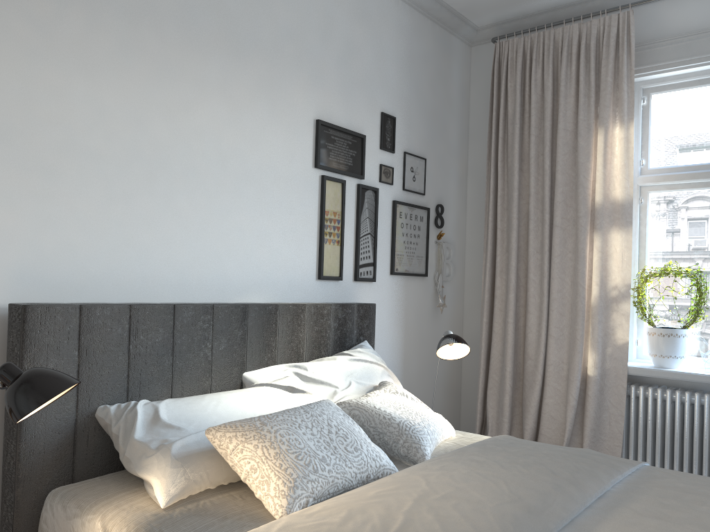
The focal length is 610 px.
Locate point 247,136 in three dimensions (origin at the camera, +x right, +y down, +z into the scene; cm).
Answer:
(-46, -59, 260)

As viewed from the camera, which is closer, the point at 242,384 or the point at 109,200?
the point at 109,200

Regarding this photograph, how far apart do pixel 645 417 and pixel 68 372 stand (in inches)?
112

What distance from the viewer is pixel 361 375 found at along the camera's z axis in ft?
8.63

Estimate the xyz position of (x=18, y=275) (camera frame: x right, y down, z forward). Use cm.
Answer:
(-104, -1, 189)

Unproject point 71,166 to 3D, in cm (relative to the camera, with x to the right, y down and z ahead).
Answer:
(-93, -36, 201)

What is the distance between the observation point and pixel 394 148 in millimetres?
3411

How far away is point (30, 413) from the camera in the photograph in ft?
4.67

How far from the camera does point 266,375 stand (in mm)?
2431

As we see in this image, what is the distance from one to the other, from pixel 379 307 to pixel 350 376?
802 millimetres

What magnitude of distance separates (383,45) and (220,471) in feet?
8.12

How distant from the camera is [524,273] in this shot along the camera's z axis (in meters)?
3.62

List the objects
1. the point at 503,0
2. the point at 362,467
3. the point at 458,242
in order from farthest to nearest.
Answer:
the point at 458,242, the point at 503,0, the point at 362,467

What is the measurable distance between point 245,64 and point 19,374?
5.48ft

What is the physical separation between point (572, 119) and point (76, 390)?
2859 mm

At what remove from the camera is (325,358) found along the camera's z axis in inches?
104

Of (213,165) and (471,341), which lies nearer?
(213,165)

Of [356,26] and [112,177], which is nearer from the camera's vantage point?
[112,177]

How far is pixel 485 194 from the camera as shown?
400 cm

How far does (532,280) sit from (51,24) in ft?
8.69

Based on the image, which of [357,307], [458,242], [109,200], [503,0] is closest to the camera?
[109,200]

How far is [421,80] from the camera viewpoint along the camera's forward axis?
3633mm

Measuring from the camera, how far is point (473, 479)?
65.5 inches
